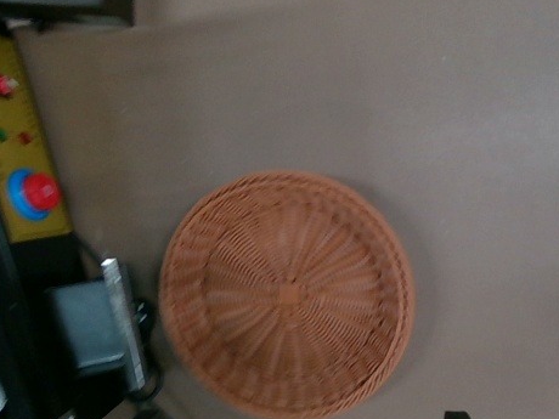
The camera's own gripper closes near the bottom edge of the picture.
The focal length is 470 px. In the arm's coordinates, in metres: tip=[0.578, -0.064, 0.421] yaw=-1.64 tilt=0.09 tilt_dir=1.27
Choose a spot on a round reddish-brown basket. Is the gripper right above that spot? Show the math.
Round reddish-brown basket: at (286, 298)
Going straight down, the gripper lands at: (362, 261)
Gap right in the image: about -0.094 m
Gap up in the image: about -0.046 m
Image right, in the arm's axes = (cos(yaw), sin(yaw)) = (cos(-1.64), sin(-1.64)) = (-0.069, -0.998)
Image up, in the arm's axes = (-sin(yaw), cos(yaw)) = (0.998, -0.069)
Move = gap right * image right + gap up * image up = -0.094 * (-0.069, -0.998) + (-0.046) * (0.998, -0.069) = (-0.039, 0.097) m
Target = tip + move = (0.578, -0.064) + (-0.039, 0.097) = (0.539, 0.033) m
Distance to move = sqrt((-0.039)^2 + 0.097^2) = 0.105 m
Lined up (within 0.02 m)? 0.105 >= 0.02, so no
